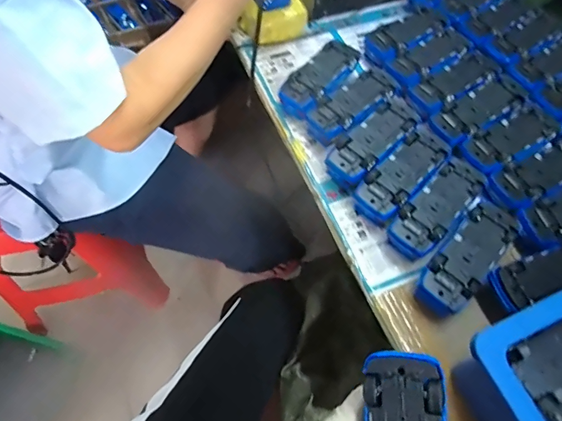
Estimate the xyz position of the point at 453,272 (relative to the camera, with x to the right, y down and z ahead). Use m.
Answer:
(0.173, 0.062, 0.401)

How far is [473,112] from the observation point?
0.502 meters

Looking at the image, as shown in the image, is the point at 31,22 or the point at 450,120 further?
the point at 450,120

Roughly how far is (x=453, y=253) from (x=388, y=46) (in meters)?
0.316

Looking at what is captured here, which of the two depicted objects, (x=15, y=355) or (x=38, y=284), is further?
(x=15, y=355)

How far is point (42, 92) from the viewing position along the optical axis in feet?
1.273

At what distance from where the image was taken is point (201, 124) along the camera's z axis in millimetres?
1004

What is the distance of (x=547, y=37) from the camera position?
0.577 metres

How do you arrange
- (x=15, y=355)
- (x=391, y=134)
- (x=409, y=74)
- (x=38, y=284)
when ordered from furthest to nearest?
(x=15, y=355) → (x=38, y=284) → (x=409, y=74) → (x=391, y=134)

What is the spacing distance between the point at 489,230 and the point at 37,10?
47.9 cm

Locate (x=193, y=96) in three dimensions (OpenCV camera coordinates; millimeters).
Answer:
(-204, -267, 939)

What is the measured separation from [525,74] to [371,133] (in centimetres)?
24.9

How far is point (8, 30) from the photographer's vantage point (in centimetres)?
34.3

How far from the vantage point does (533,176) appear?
458 mm

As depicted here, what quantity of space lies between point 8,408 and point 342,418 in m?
1.075

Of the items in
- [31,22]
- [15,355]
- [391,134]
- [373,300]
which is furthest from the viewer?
[15,355]

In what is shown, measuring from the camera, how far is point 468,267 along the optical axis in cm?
40.2

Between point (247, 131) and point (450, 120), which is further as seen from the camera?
point (247, 131)

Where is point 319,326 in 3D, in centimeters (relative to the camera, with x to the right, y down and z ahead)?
(6.4, 19.3, 66.4)

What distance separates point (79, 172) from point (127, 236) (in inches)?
5.04

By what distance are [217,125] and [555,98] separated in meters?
0.788

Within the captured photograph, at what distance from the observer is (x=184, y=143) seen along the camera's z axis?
1.018 metres

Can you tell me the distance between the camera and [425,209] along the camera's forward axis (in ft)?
1.427
